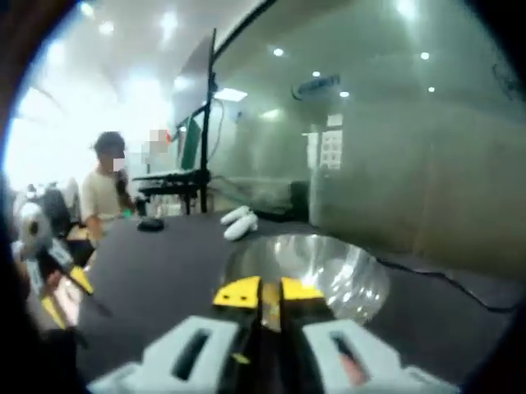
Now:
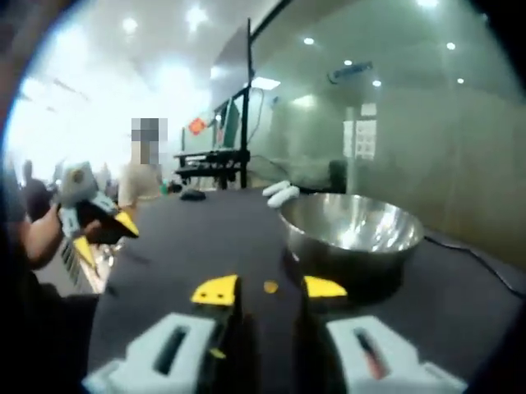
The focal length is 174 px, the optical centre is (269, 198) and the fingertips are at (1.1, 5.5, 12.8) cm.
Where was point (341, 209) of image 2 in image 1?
[296, 254]
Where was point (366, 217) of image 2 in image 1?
[325, 264]
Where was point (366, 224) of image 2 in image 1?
[324, 272]
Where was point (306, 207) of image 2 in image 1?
[256, 252]
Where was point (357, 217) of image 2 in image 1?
[315, 260]
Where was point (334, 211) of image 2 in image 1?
[287, 255]
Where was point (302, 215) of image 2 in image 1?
[252, 260]
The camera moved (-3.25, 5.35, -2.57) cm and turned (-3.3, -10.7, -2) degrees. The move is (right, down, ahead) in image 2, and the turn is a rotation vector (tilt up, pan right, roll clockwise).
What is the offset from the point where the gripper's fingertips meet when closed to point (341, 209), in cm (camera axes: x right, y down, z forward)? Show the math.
Match in image 1: (296, 254)
Lens distortion: small
With the camera's turn undone = (296, 254) rotated by (3.3, 10.7, 2) degrees = (328, 247)
Parallax in y = 247 − 209 = 38 px
Pixels from centre = 247 − 198 = 49 px
Depth = (focal length × move down − pixels from centre × move ahead) / parallax = (174 × 5.35 − 49 × (-2.57)) / 38 = (930.9 − (-125.93)) / 38 = 1056.83 / 38 = 27.8 cm
Right of the camera ≈ 12.3 cm
Down from the camera ≈ 1.9 cm
From the fingertips = (right, down, depth) − fingertips = (12.3, 1.9, 27.8) − (1.1, 5.5, 12.8) = (11.2, -3.6, 15.0) cm
Between the fingers? no
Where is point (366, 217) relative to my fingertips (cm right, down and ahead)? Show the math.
Match in image 1: (325, 264)
Lens distortion: too large to triangulate
Depth ≈ 26.1 cm
Right of the camera ≈ 16.5 cm
Down from the camera ≈ 3.1 cm
From the fingertips = (right, down, depth) − fingertips = (16.5, 3.1, 26.1) − (1.1, 5.5, 12.8) = (15.4, -2.4, 13.3) cm
Between the fingers? no
